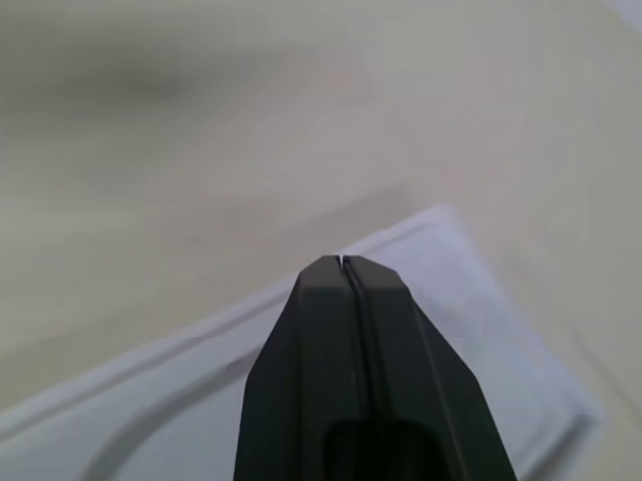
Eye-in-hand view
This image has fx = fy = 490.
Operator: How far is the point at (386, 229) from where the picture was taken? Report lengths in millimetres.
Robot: 167 millimetres
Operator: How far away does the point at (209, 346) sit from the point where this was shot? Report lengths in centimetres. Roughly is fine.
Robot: 12 centimetres
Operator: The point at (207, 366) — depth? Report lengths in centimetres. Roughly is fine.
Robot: 11 centimetres
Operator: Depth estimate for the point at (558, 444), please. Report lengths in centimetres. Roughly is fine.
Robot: 14 centimetres
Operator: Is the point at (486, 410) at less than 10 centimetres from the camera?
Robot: Yes
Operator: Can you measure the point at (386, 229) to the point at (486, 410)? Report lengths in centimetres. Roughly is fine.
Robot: 11 centimetres
